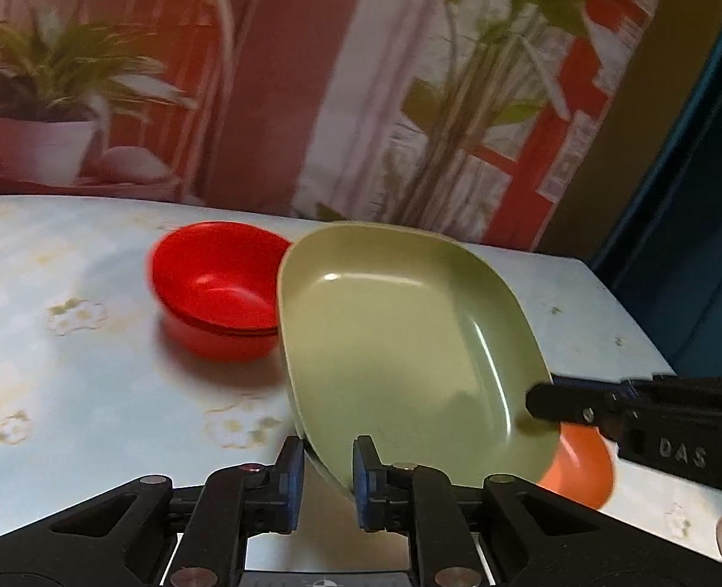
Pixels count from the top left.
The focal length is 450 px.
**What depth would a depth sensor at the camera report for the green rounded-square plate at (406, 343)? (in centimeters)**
22.5 centimetres

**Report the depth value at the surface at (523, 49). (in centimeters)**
49.4 centimetres

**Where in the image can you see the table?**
(4, 325)

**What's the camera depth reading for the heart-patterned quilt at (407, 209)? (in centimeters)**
This image doesn't seem to have a heart-patterned quilt in it.

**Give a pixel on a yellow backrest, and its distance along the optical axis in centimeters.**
I'd need a view that shows the yellow backrest, and this one doesn't.

